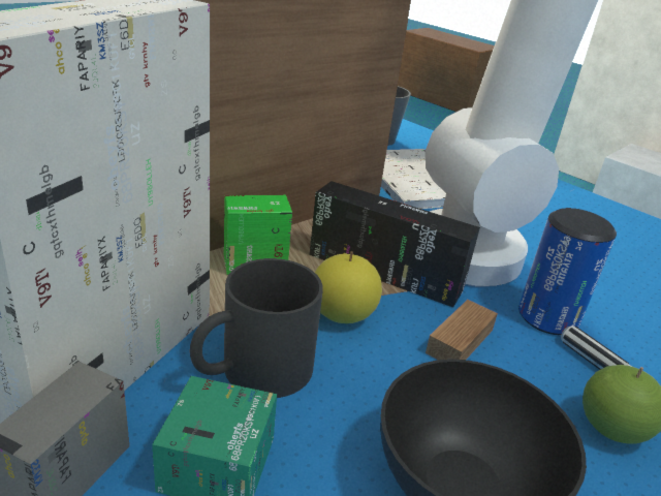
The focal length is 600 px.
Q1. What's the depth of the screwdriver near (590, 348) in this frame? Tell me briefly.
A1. The camera is 59.2 centimetres from the screwdriver near (590, 348).

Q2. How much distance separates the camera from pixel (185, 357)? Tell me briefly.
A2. Maybe 54.6 centimetres.

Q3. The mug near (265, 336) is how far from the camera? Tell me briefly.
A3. It's about 47.7 centimetres away.

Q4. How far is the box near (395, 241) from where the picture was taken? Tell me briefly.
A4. I'd estimate 65.3 centimetres.

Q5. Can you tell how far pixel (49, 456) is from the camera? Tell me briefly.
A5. About 36.9 centimetres from the camera.

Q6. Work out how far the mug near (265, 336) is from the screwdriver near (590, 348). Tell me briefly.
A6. Close to 33.1 centimetres.

